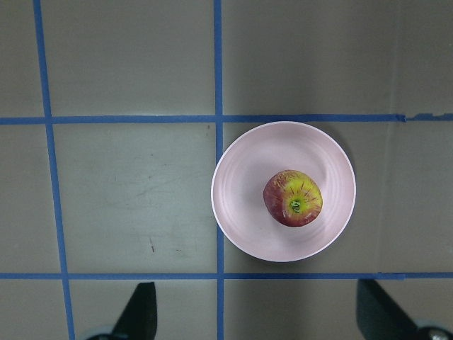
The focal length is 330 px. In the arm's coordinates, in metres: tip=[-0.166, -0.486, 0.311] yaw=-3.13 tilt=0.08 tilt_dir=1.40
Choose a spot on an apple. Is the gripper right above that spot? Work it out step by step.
Apple: pixel (293, 198)
Where the gripper would land: (240, 171)
Error right in the picture ~ 0.064 m
Error up in the picture ~ -0.022 m
Picture right, in the arm's axes = (cos(yaw), sin(yaw)) = (cos(-3.13), sin(-3.13)) = (-1.000, -0.012)
Picture up, in the arm's axes = (-sin(yaw), cos(yaw)) = (0.012, -1.000)
Move = error right * picture right + error up * picture up = 0.064 * (-1.000, -0.012) + (-0.022) * (0.012, -1.000) = (-0.064, 0.021) m
Target = tip + move = (-0.166, -0.486) + (-0.064, 0.021) = (-0.230, -0.465) m
Distance to move = sqrt((-0.064)**2 + 0.021**2) = 0.067 m
Lined up (within 0.02 m)? 0.067 >= 0.02, so no
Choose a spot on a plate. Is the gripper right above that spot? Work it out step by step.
Plate: pixel (244, 205)
Where the gripper would land: (240, 171)
Error right in the picture ~ 0.005 m
Error up in the picture ~ -0.051 m
Picture right, in the arm's axes = (cos(yaw), sin(yaw)) = (cos(-3.13), sin(-3.13)) = (-1.000, -0.012)
Picture up, in the arm's axes = (-sin(yaw), cos(yaw)) = (0.012, -1.000)
Move = error right * picture right + error up * picture up = 0.005 * (-1.000, -0.012) + (-0.051) * (0.012, -1.000) = (-0.006, 0.051) m
Target = tip + move = (-0.166, -0.486) + (-0.006, 0.051) = (-0.172, -0.435) m
Distance to move = sqrt((-0.006)**2 + 0.051**2) = 0.051 m
Lined up (within 0.02 m)? 0.051 >= 0.02, so no
